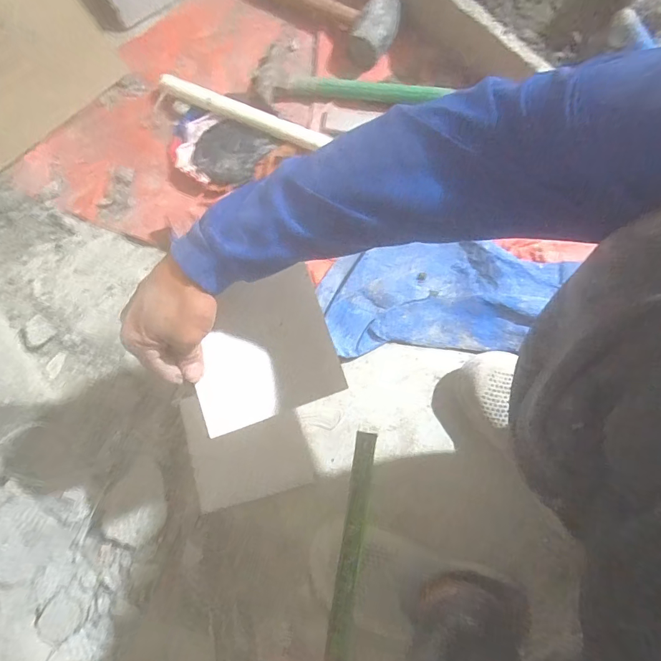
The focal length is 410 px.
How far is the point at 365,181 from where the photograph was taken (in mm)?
296

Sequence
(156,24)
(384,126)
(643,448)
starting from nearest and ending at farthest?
(643,448) < (384,126) < (156,24)

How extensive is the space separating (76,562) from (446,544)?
0.462 m

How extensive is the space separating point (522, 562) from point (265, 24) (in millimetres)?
880

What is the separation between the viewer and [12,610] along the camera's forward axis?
0.460 metres

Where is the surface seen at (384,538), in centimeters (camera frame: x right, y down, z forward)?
(6.9, 26.5, 51.6)

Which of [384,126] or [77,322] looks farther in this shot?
[77,322]

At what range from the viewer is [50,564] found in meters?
0.483

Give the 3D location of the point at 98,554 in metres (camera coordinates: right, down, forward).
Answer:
(-0.291, 0.280, 0.508)

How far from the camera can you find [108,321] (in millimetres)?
568

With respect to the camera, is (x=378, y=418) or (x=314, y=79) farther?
(x=314, y=79)

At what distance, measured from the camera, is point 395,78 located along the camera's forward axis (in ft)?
2.144

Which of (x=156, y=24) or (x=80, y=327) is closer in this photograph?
(x=80, y=327)

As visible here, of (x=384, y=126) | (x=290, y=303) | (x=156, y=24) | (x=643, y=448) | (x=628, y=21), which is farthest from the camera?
(x=156, y=24)

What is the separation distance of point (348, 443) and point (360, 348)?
12.8 centimetres

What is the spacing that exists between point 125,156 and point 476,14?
548 millimetres

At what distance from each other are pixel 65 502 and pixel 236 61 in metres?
0.693

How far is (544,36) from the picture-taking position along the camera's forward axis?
2.026 ft

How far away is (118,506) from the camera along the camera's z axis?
1.689 ft

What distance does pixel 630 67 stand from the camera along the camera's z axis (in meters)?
0.227

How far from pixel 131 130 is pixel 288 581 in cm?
67.9

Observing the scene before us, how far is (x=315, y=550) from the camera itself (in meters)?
0.513

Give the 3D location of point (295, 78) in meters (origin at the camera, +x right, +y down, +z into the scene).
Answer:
(-0.055, -0.394, 0.633)
